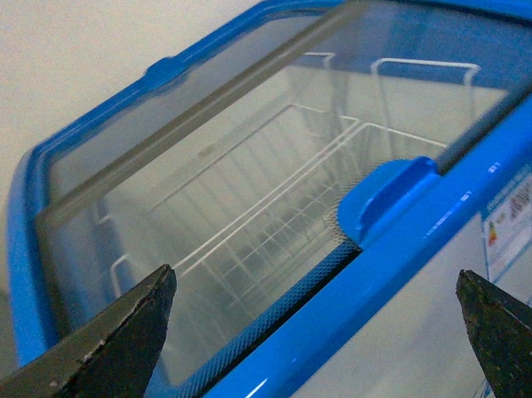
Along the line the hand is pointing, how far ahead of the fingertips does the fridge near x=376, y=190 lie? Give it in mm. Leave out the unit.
133
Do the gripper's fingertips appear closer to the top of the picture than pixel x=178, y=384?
yes
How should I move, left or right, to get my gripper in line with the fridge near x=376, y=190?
right
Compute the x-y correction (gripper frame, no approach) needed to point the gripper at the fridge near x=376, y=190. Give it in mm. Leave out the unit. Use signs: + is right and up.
(53, -40)
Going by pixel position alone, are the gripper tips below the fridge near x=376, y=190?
yes
